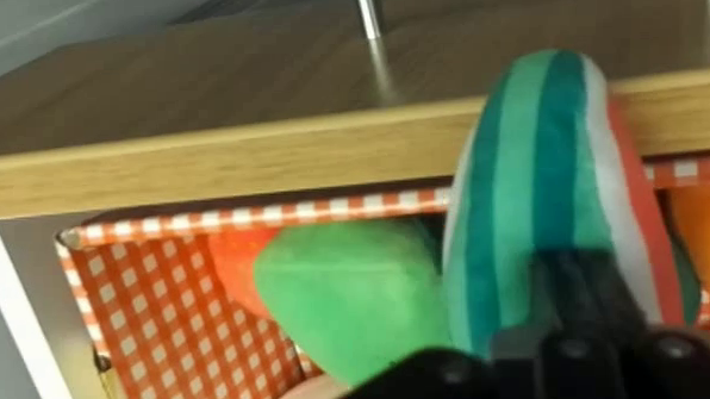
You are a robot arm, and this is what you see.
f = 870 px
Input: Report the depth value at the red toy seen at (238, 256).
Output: 323mm
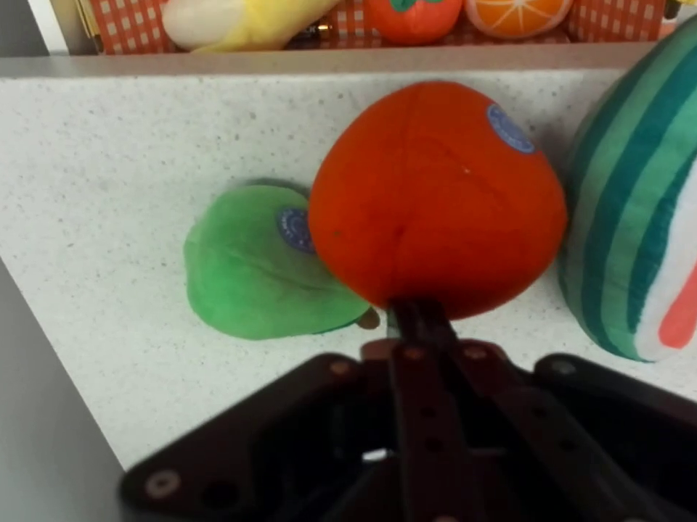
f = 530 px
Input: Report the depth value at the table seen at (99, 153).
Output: 241mm
